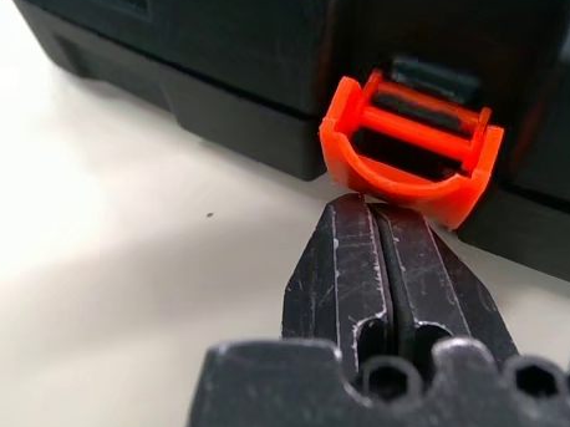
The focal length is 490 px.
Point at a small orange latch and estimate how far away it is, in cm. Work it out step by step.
Position in the image: (453, 138)
Edges: (327, 112), (489, 176)
Apparent size = √((489 − 327)² + (176 − 112)²) = 174 px
Physical size ≈ 2.6 cm
Distance from the camera = focal length × physical size ÷ apparent size = 490 × 2.6 ÷ 174 = 7.3 cm
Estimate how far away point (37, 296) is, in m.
0.101
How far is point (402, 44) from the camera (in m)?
0.085
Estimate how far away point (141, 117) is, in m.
0.132
